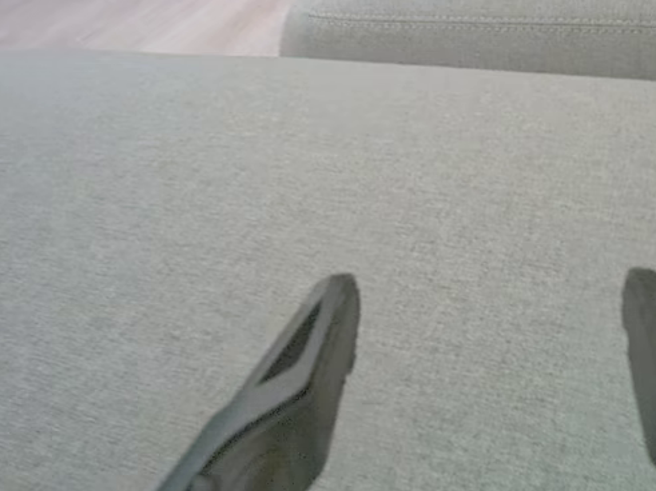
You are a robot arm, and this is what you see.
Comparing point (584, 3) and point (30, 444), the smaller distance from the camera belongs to point (30, 444).
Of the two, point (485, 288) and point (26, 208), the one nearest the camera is point (485, 288).
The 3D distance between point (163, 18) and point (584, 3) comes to 1.320 metres.
